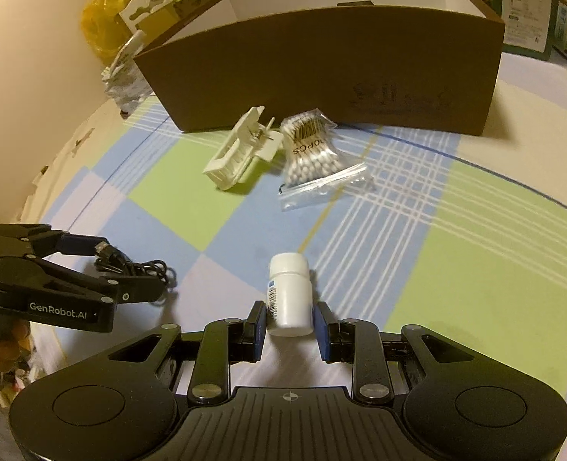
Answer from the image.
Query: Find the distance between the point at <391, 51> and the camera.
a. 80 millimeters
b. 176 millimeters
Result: b
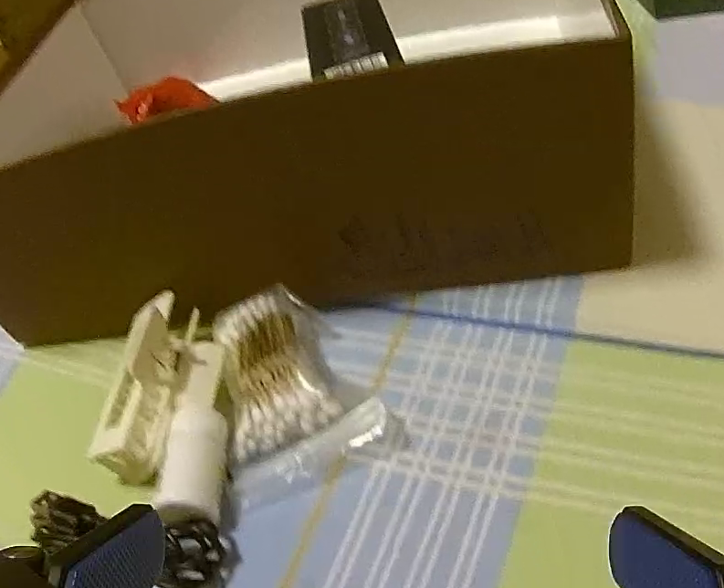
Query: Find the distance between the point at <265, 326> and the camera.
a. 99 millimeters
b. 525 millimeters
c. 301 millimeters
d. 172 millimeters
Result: c
